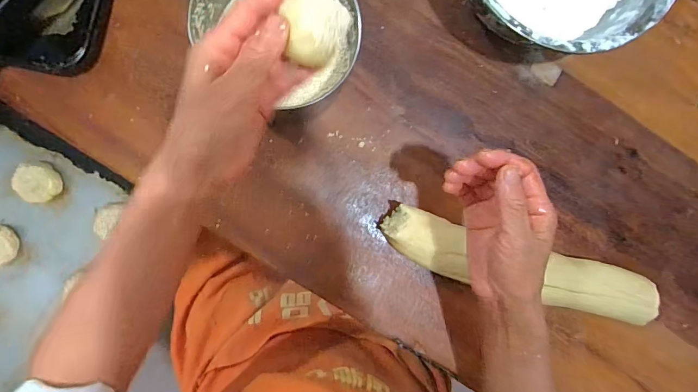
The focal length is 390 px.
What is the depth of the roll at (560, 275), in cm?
41.3
